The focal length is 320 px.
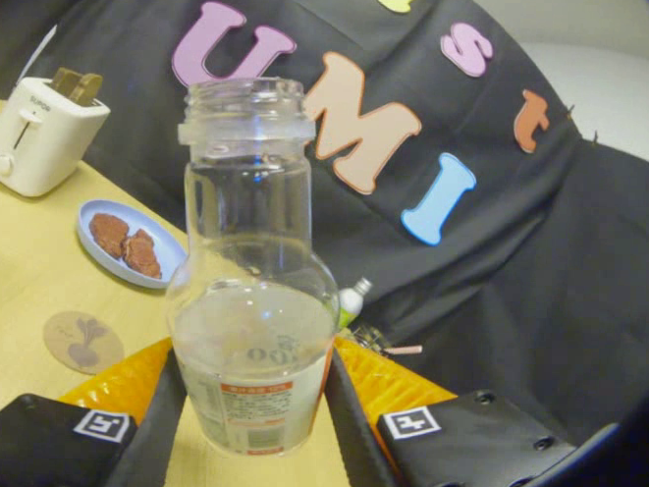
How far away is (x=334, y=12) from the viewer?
28.67 inches

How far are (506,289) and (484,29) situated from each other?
1063mm

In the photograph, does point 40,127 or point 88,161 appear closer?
point 40,127

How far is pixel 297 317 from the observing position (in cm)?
10.0

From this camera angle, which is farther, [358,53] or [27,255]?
[358,53]

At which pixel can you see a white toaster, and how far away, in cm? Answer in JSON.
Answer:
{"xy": [41, 135], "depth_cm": 28.0}

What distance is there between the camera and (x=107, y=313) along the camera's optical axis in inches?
11.72

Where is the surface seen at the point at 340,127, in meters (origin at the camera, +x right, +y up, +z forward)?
(0.052, 0.356, 0.819)

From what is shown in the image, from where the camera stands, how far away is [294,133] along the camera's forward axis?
0.290 ft

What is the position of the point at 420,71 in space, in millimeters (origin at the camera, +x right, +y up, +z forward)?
(325, 583, 826)

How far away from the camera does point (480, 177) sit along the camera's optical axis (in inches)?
37.13

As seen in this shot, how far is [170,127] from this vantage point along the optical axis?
72.9cm

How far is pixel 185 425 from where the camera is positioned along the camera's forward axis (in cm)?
23.5

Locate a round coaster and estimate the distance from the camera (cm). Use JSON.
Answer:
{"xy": [82, 342], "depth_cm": 23.3}

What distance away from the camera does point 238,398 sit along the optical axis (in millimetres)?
98

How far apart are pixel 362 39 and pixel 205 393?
1.01m

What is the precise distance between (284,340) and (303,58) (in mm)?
895

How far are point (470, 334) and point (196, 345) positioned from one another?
3.425 feet

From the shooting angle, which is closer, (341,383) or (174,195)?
(341,383)

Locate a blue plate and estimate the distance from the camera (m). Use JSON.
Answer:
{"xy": [131, 243], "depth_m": 0.434}
